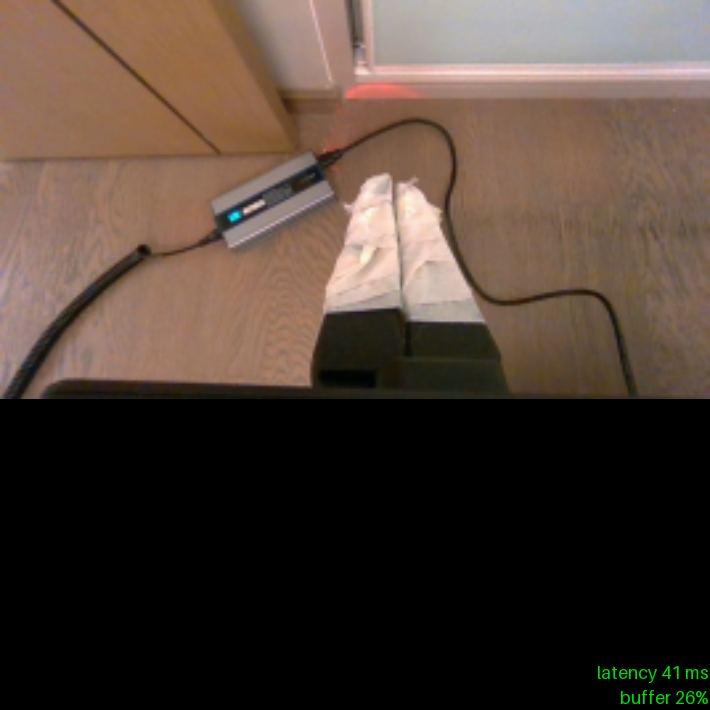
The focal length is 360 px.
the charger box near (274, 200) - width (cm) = 11.1
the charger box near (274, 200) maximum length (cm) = 22.6
